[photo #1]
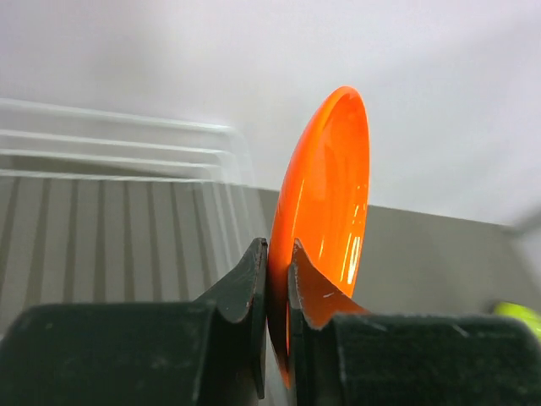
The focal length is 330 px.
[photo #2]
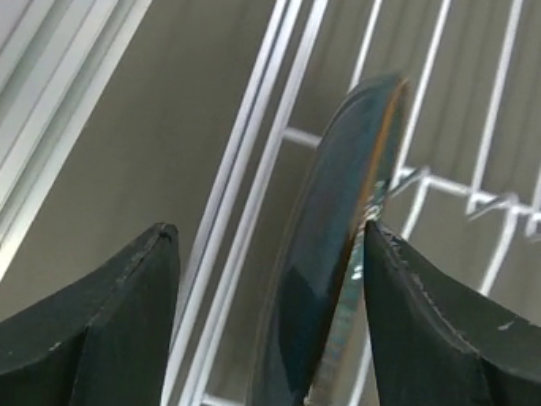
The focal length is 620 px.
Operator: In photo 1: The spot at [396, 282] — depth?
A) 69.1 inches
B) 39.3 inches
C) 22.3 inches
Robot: C)
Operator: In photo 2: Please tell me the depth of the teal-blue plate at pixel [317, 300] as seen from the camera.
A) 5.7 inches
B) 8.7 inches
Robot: A)
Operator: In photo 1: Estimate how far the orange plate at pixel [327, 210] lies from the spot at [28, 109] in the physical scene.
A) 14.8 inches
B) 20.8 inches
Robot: A)
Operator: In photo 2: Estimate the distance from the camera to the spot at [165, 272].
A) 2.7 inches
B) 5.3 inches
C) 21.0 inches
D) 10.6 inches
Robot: B)
